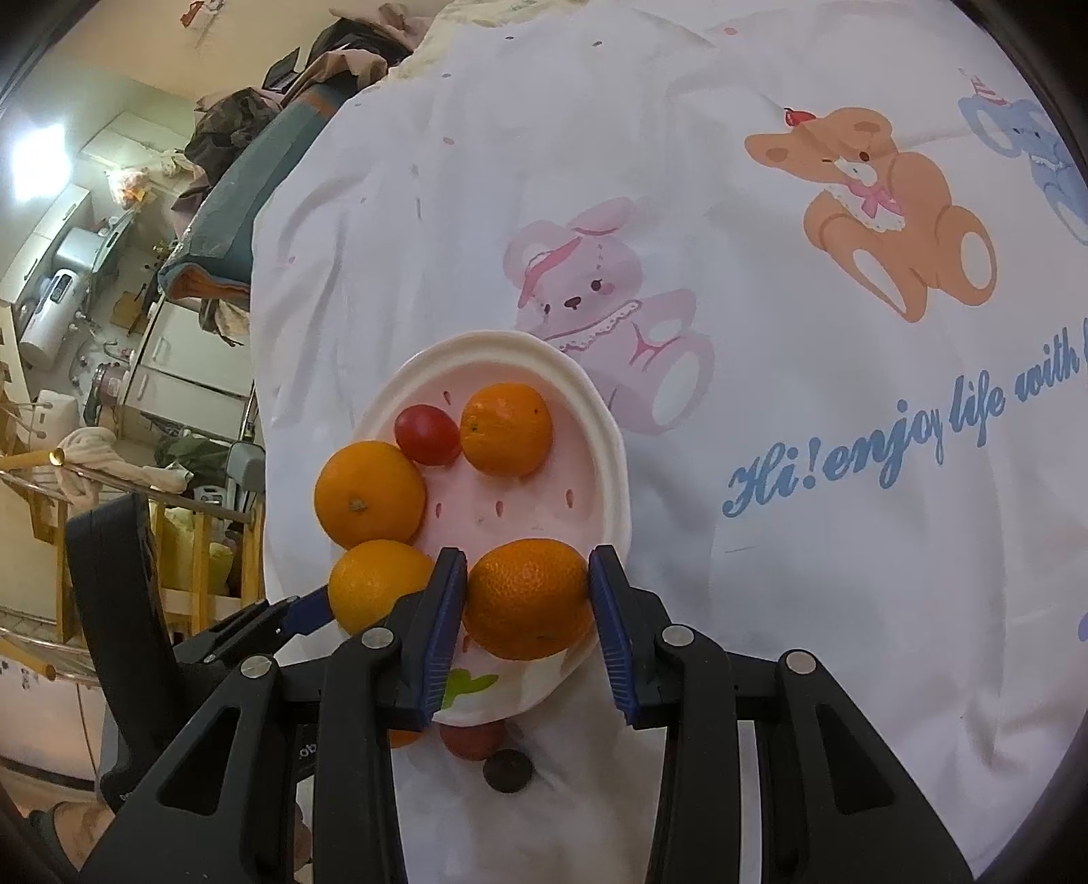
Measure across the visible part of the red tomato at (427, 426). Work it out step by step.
True size ≈ 3.3 cm
Edges: (427, 404), (427, 465)
Size in the image = 465 − 404 = 61 px
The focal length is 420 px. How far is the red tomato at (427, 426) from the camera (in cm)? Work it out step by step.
Depth = focal length × true size ÷ size in the image = 420 × 3.3 ÷ 61 = 22.7 cm
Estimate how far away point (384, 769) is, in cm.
4.8
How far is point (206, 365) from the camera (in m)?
1.886
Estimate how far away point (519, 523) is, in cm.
20.1
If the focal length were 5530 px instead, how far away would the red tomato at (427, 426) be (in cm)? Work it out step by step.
Depth = focal length × true size ÷ size in the image = 5530 × 3.3 ÷ 61 = 299.2 cm
